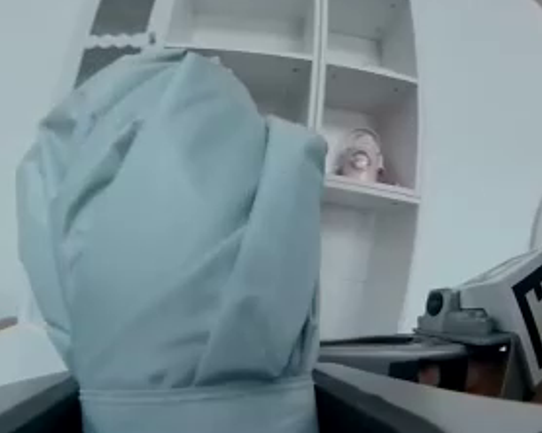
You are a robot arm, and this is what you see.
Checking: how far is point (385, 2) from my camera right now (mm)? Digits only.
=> 811
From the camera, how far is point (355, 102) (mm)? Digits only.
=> 887
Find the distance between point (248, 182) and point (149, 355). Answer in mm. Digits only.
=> 60
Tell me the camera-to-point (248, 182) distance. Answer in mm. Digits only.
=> 93
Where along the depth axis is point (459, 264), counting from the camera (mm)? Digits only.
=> 999
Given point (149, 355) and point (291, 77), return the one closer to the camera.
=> point (149, 355)
